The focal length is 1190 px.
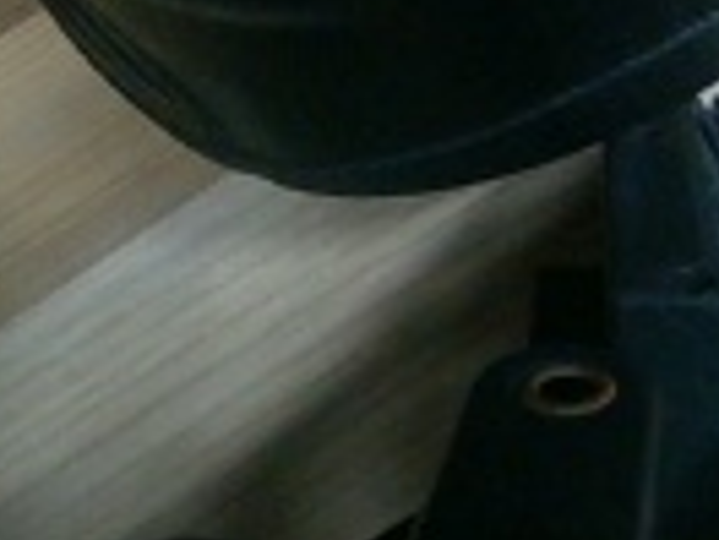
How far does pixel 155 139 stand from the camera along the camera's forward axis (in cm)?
12.1

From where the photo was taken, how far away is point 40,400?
0.122 m

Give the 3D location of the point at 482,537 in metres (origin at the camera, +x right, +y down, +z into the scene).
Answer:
(0.007, 0.014, 0.062)

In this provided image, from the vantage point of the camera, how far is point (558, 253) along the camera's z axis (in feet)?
0.369

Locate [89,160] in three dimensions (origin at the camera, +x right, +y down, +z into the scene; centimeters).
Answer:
(-2.6, -1.1, 12.3)

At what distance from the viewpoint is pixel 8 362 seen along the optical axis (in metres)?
0.123

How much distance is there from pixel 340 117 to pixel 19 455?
54 mm

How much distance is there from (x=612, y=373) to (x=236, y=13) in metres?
0.033

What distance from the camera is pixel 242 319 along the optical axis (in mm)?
119

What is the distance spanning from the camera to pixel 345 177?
0.092m

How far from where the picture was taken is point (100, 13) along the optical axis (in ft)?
0.285

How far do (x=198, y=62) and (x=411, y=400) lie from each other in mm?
43

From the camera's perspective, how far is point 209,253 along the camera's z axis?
0.394ft

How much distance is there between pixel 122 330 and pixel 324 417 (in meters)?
0.022

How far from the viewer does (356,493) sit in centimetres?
11.3

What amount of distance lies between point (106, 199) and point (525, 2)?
2.31 inches

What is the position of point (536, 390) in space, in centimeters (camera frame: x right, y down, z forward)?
(1.1, 0.7, 7.4)

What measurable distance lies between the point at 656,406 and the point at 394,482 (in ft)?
0.150
